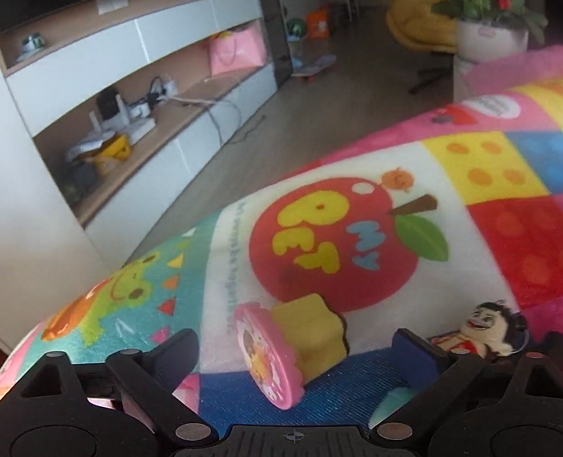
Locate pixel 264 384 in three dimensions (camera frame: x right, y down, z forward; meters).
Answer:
(-0.009, 0.077, 0.157)

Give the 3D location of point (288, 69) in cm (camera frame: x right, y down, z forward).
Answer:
(4.4, -114.9, 228.7)

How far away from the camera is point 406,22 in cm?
140.0

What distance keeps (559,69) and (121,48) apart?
4.134 feet

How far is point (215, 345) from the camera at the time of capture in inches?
7.54

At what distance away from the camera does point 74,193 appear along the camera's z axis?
95.6 cm

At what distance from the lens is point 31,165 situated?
729 millimetres

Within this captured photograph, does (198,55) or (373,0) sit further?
(373,0)

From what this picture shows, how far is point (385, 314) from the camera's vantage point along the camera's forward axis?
0.186 m

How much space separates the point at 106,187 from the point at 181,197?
0.365 metres

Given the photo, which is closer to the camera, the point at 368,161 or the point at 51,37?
the point at 368,161

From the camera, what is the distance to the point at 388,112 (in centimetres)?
164.3

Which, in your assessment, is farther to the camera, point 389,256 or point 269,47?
point 269,47

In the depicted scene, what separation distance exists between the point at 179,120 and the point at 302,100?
2.739 ft

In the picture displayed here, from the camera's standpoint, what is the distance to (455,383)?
0.241 feet

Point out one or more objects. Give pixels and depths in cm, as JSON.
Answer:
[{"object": "mat", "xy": [229, 263], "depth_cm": 23.9}]

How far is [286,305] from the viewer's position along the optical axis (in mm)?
162

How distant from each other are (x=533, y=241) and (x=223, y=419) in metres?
0.236
